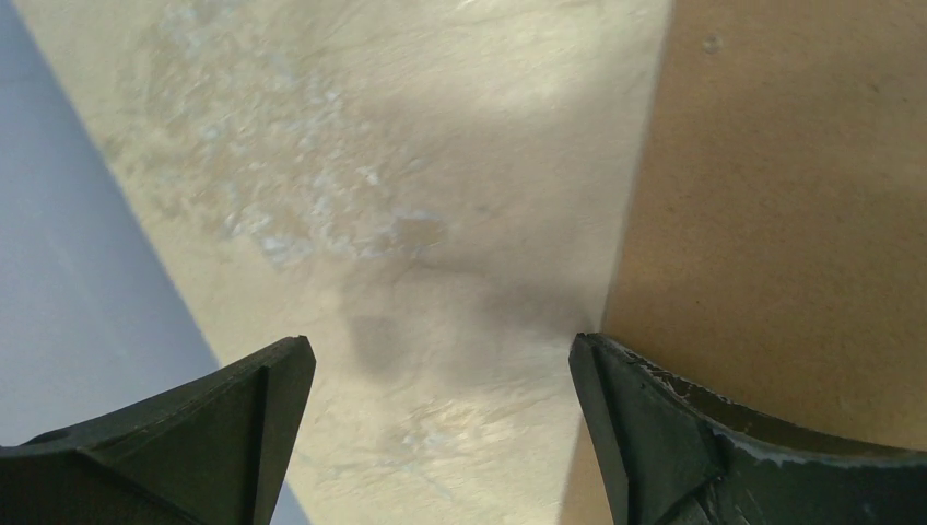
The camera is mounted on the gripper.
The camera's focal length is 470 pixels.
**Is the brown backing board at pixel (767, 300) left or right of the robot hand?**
right

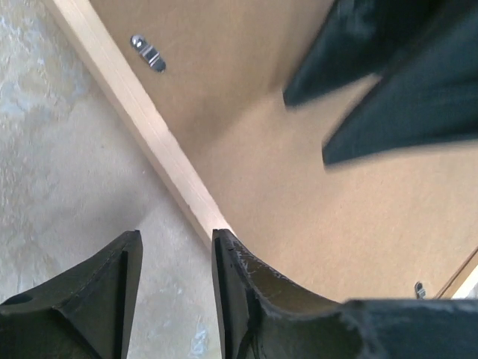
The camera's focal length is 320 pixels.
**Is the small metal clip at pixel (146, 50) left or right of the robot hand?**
left

